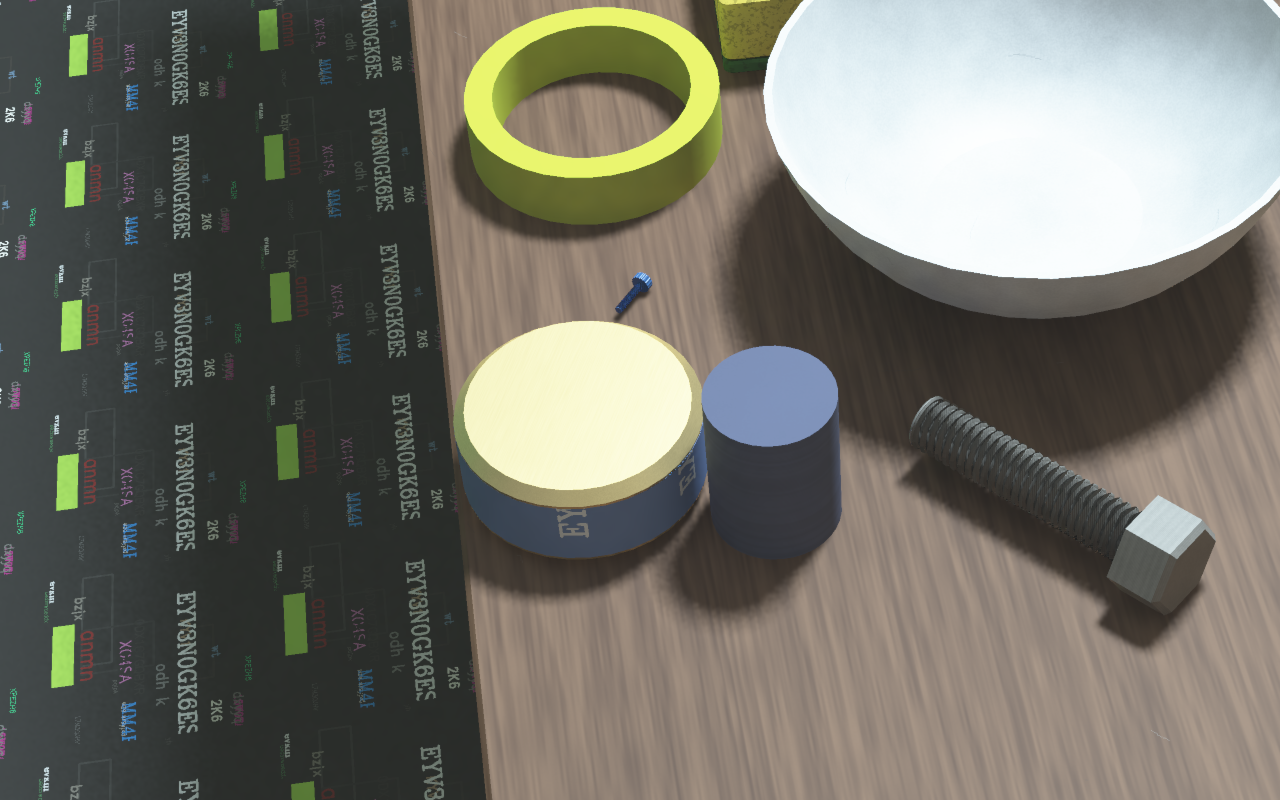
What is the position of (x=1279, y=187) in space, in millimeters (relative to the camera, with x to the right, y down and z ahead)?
(215, -72, 959)

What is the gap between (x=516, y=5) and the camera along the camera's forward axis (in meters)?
1.156

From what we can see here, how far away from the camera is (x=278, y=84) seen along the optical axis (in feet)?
7.336

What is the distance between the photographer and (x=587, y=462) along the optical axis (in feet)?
3.078

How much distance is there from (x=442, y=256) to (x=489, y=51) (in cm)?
9.2

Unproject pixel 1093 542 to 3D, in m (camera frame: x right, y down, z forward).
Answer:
(0.147, 0.046, 0.924)

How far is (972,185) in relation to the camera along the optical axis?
1059 millimetres

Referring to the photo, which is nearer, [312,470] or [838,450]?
[838,450]

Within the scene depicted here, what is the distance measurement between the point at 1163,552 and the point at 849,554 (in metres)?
0.107

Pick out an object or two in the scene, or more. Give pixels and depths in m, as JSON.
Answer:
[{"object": "cylinder", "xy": [773, 451], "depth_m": 0.910}, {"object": "bowl", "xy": [1031, 141], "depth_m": 1.073}]

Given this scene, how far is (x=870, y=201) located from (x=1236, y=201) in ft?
0.432

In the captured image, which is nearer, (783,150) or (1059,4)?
(783,150)

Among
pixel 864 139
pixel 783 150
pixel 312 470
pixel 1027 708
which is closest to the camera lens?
pixel 1027 708

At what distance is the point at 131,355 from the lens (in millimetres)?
2045

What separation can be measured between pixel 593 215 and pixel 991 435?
0.194 meters

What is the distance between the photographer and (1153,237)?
1032mm

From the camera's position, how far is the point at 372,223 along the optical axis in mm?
2121

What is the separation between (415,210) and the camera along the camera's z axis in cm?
212.7
